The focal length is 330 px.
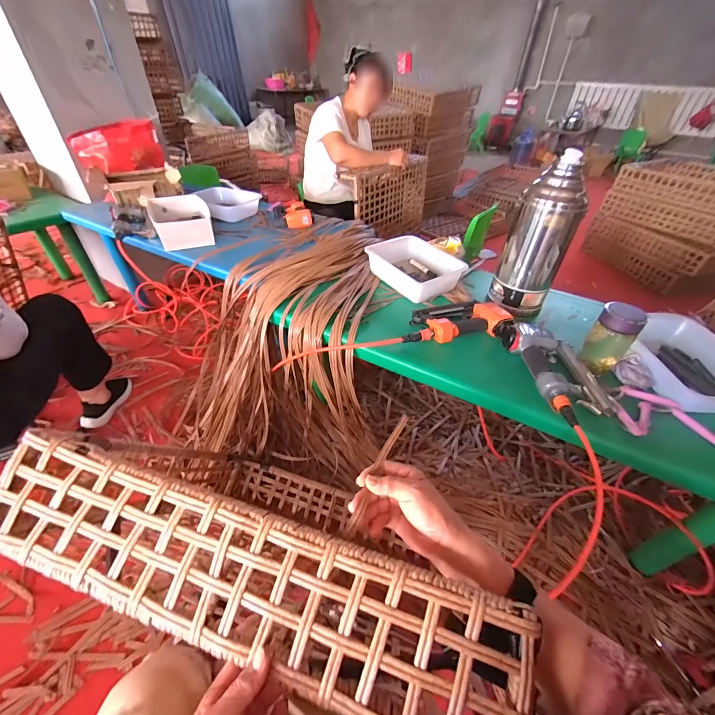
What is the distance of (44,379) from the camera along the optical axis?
36.01 inches

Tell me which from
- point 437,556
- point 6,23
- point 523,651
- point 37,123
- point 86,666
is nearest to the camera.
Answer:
point 523,651

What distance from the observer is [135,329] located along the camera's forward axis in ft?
5.170

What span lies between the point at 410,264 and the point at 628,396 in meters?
0.704

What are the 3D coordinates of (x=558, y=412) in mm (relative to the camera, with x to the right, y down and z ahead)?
(391, 106, 643)

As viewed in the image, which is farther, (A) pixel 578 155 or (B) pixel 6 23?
(B) pixel 6 23

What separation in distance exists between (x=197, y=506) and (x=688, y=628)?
1.147 meters

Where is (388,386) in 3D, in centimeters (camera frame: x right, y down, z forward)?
(12.6, 11.7, 135.1)

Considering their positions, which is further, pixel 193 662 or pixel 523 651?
pixel 193 662

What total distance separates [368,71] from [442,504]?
75.86 inches

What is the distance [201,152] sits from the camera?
2.234 meters

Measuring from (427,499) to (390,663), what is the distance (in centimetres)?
14.9

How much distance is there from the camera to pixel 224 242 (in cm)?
121.4

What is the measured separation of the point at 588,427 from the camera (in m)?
0.636

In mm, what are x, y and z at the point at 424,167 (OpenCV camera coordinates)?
(399, -1124, 1950)

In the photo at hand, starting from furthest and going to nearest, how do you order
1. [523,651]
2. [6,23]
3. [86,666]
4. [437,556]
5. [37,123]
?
[37,123] → [6,23] → [86,666] → [437,556] → [523,651]

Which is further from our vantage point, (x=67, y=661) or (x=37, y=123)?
(x=37, y=123)

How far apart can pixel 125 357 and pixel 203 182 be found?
118.2 centimetres

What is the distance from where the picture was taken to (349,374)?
0.836m

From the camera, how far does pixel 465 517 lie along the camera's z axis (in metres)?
0.987

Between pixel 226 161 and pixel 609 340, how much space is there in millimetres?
2662

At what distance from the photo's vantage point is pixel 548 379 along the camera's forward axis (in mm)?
674

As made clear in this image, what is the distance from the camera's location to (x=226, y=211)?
4.251 feet
